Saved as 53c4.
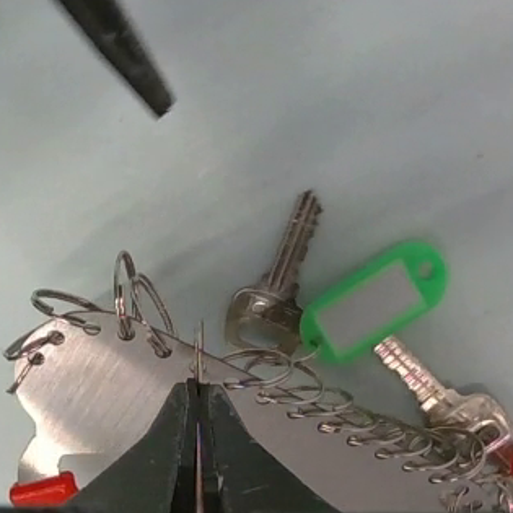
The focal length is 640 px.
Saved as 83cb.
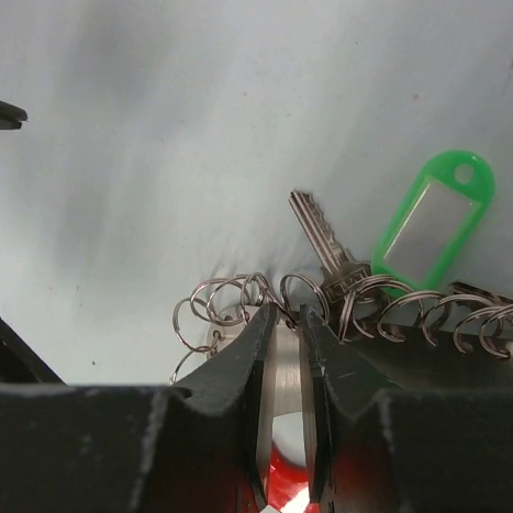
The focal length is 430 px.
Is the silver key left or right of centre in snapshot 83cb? right
